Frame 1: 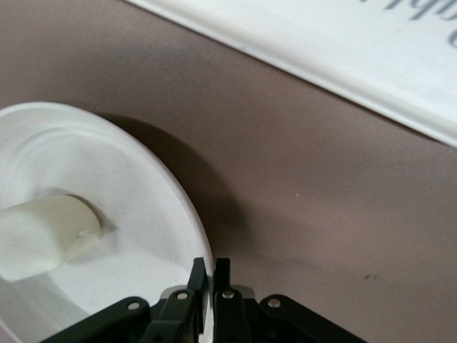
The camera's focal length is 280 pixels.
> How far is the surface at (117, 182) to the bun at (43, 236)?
Looks like 4.7 centimetres.
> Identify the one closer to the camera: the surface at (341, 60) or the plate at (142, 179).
The surface at (341, 60) sits closer.
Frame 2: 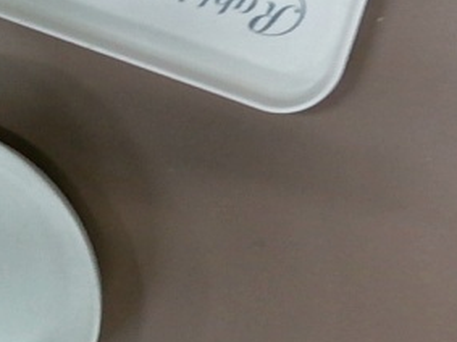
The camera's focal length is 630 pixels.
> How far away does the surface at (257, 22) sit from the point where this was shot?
It's 32.4 centimetres away.
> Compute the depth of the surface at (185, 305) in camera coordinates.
I'd say 38.8 centimetres.
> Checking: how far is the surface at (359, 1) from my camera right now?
The camera is 30.3 centimetres from the surface at (359, 1).
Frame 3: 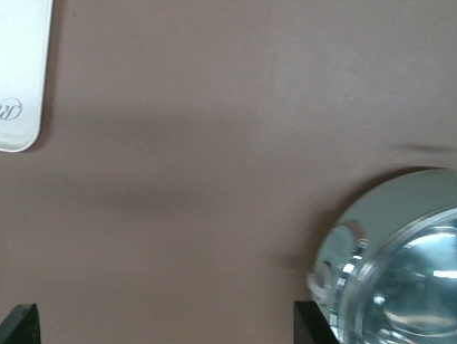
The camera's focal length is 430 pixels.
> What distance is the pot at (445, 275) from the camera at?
The pot at (445, 275) sits about 44.7 centimetres away.
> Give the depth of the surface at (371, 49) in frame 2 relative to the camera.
Roughly 31.1 centimetres from the viewpoint.
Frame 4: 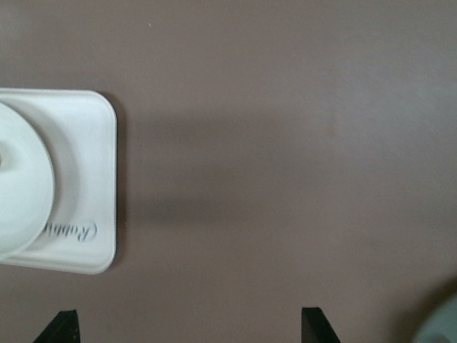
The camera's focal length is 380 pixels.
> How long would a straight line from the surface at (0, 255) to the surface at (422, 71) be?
54.7 centimetres or so.
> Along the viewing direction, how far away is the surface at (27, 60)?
Somewhere near 44.7 centimetres.
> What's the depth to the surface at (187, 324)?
46.2 centimetres, roughly.
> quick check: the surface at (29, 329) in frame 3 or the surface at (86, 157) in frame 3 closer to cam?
Looks like the surface at (29, 329) in frame 3.
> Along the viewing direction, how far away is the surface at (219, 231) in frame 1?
Roughly 17.3 centimetres from the viewpoint.
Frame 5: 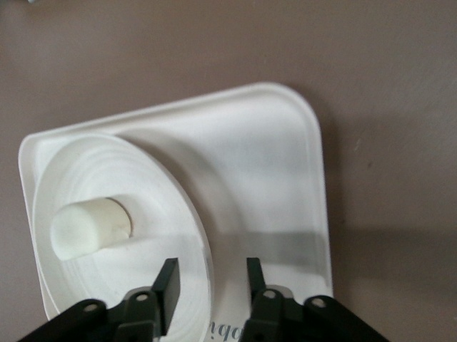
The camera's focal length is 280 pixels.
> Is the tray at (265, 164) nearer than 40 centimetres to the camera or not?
Yes.
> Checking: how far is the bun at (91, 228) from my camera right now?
Its depth is about 20.7 centimetres.
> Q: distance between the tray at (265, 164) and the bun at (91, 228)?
It's about 13.9 centimetres.
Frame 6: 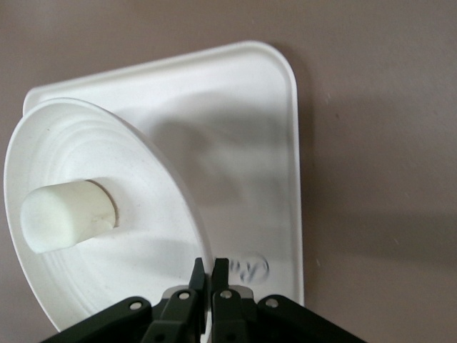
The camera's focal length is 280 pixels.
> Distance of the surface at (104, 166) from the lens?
Around 18.2 centimetres.
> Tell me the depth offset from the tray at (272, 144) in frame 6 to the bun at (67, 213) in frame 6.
Looks like -3.1 centimetres.
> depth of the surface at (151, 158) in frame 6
About 16.3 centimetres from the camera.
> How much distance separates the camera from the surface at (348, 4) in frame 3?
That's 45.4 centimetres.
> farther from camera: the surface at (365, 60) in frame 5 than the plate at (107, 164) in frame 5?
No.
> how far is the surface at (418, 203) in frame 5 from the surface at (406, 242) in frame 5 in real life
The distance is about 2.2 centimetres.
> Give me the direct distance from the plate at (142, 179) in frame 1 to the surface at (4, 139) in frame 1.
Roughly 8.4 centimetres.
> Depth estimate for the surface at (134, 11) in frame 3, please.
The surface at (134, 11) in frame 3 sits about 46.4 centimetres away.
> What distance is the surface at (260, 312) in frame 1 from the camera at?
Depth: 10.9 centimetres.
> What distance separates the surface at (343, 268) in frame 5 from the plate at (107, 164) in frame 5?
Straight line: 19.9 centimetres.
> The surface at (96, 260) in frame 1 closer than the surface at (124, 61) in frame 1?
No.
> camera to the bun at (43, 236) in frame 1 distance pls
Maybe 14.7 centimetres.
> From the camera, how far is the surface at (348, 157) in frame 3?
Somewhere near 48.1 centimetres.
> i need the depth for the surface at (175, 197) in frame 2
37.0 centimetres from the camera.
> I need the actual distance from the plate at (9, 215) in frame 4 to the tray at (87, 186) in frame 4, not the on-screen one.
It's about 11.9 centimetres.
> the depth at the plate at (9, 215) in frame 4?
The plate at (9, 215) in frame 4 sits about 47.5 centimetres away.
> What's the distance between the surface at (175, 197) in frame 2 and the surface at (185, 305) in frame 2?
Roughly 6.8 centimetres.
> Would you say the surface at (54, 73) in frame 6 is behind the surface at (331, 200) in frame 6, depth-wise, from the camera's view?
Yes.
